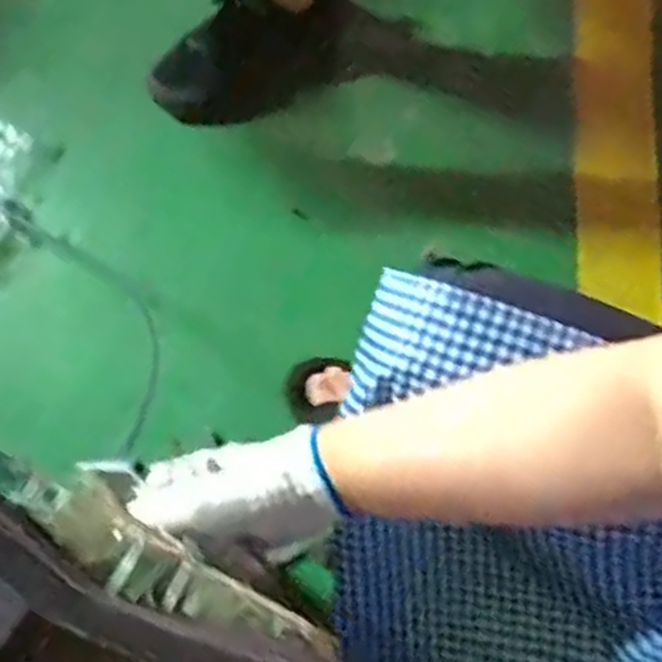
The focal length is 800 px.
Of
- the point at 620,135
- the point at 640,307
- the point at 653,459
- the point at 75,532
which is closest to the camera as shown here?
the point at 75,532

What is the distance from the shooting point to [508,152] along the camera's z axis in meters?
1.199

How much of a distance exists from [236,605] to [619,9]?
43.87 inches

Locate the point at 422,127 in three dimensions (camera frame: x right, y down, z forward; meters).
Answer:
(0.141, -0.313, 1.204)

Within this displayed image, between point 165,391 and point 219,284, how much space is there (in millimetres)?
159

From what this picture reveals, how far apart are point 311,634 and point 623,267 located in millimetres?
877

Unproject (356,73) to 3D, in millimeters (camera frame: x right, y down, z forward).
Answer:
(39, -388, 1176)

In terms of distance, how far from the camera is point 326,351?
43.12 inches

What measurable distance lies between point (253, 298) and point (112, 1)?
0.471 metres

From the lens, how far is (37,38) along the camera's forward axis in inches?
43.87

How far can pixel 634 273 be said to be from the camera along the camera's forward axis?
107.7 cm

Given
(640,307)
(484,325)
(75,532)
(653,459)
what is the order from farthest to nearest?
(640,307), (484,325), (653,459), (75,532)

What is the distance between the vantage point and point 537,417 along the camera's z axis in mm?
433

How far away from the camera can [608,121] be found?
3.899 feet

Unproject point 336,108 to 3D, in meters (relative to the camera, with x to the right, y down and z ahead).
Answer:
(0.009, -0.337, 1.190)

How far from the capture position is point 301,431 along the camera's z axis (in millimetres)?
501

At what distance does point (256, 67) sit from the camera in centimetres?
113.5

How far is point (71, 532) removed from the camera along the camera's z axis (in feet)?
1.104

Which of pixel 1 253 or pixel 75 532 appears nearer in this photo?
pixel 75 532

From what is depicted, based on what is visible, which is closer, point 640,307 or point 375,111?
point 640,307

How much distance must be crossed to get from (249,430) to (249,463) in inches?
22.86

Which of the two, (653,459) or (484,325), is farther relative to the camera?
(484,325)

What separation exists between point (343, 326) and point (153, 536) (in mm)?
770
